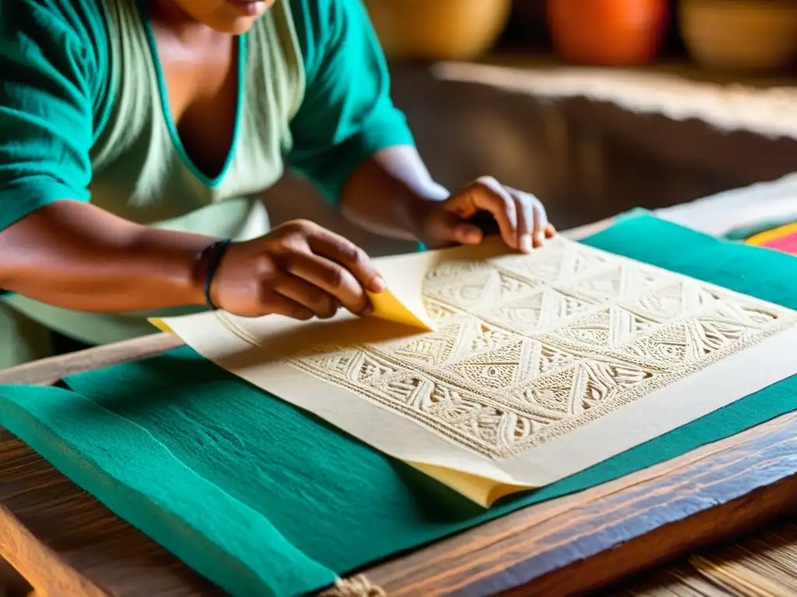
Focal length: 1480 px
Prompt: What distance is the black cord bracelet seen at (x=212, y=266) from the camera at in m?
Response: 1.32

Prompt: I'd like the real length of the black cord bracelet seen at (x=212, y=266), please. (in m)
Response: 0.06

